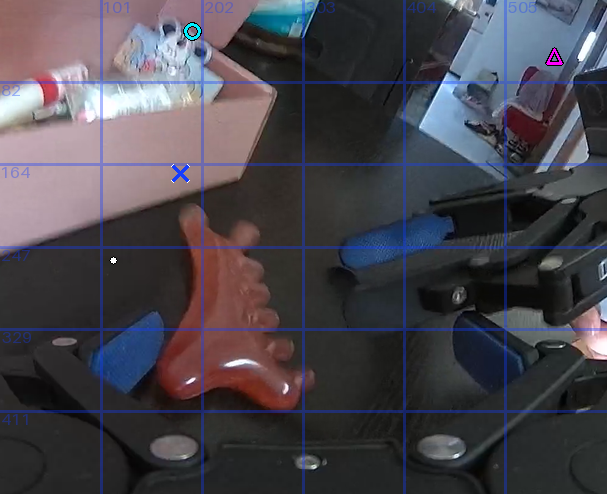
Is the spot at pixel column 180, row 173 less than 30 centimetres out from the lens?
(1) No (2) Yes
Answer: 2
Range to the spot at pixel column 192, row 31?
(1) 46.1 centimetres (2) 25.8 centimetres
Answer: 2
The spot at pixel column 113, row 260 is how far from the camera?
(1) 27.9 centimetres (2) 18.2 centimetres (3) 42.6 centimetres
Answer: 2
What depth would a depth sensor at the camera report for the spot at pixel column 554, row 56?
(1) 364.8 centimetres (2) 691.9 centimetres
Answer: 1
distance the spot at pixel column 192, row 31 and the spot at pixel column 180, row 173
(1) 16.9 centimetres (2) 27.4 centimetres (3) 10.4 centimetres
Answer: 3
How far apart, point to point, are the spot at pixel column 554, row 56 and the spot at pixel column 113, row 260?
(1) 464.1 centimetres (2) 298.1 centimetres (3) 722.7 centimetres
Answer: 1
